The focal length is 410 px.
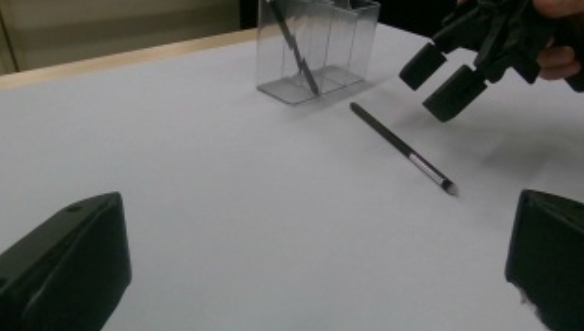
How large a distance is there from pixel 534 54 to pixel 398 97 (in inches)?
6.53

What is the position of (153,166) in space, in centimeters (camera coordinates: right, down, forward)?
(-10.5, 0.1, 30.0)

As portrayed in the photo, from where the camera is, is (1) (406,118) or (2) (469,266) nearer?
(2) (469,266)

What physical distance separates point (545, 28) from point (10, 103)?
44.5cm

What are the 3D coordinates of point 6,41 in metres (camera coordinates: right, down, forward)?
(-0.917, -0.397, 1.269)

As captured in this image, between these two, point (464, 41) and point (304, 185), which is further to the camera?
point (464, 41)

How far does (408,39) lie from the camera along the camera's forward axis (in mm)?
640

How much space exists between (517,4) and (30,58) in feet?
4.907

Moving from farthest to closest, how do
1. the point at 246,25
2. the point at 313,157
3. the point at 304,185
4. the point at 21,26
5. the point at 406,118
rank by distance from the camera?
the point at 246,25 → the point at 21,26 → the point at 406,118 → the point at 313,157 → the point at 304,185

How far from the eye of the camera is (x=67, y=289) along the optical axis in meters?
0.067

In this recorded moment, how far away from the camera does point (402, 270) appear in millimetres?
237

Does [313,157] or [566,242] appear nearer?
[566,242]

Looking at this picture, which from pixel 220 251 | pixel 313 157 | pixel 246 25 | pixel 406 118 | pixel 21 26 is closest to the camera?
pixel 220 251

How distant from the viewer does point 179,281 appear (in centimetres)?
21.3

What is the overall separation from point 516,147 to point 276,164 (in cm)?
22.6

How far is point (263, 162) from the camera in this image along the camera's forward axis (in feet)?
1.048

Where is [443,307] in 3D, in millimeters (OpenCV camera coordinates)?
(82, 77, 217)

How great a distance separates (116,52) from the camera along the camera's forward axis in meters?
1.527

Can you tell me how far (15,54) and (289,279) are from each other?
4.844 feet

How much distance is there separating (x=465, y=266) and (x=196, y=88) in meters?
0.308

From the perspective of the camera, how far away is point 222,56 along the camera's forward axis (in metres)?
0.512

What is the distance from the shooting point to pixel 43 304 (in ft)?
0.198

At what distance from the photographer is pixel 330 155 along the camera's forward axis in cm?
33.7
